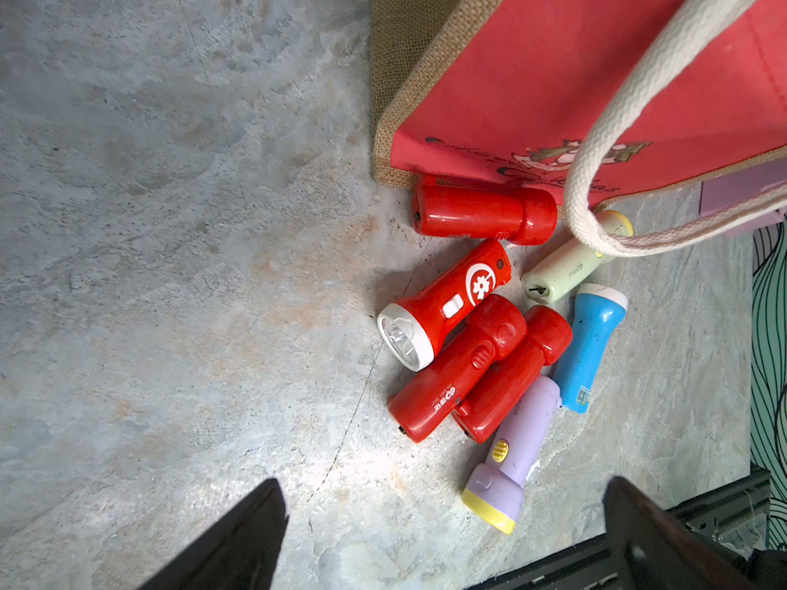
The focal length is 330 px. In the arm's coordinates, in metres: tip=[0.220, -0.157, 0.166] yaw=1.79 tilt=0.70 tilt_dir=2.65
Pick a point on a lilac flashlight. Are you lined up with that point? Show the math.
Lilac flashlight: at (493, 496)
Spot straight below the gripper: (334, 385)
Offset right in the picture: about 0.111 m
Offset up in the picture: about -0.083 m
Picture right, in the arm's axes = (cos(yaw), sin(yaw)) = (cos(1.79), sin(1.79)) = (-0.217, 0.976)
Picture up, in the arm's axes = (-sin(yaw), cos(yaw)) = (-0.976, -0.217)
Move = offset right * picture right + offset up * picture up = 0.111 * (-0.217, 0.976) + (-0.083) * (-0.976, -0.217) = (0.057, 0.126) m
Goal = tip + move = (0.220, -0.157) + (0.057, 0.126) = (0.277, -0.031) m
Distance to move = sqrt(0.057^2 + 0.126^2) = 0.138 m
Lined up (within 0.02 m)? 0.138 >= 0.02, so no
